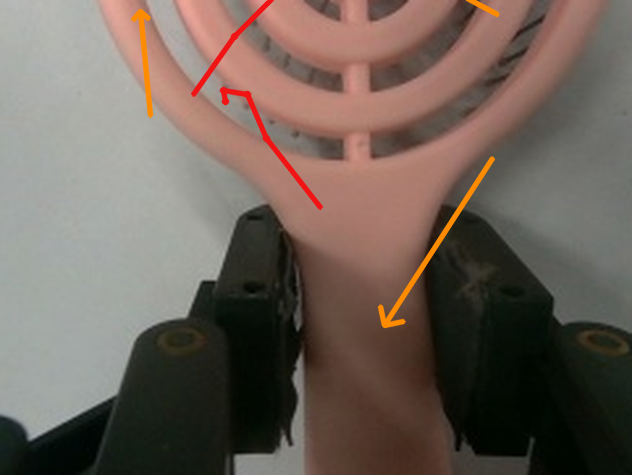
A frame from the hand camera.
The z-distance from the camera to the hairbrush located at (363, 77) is 7.1 centimetres.
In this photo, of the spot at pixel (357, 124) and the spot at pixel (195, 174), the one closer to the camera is the spot at pixel (357, 124).
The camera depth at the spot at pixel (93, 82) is 11.7 centimetres.
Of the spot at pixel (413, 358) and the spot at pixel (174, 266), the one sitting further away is the spot at pixel (174, 266).
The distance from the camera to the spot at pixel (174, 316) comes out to 11.8 centimetres.
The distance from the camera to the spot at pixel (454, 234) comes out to 7.5 centimetres.
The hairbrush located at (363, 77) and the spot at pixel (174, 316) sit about 6.9 centimetres from each other.
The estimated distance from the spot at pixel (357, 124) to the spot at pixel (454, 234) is 1.9 centimetres.
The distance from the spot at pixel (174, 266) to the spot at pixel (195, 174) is 1.9 centimetres.
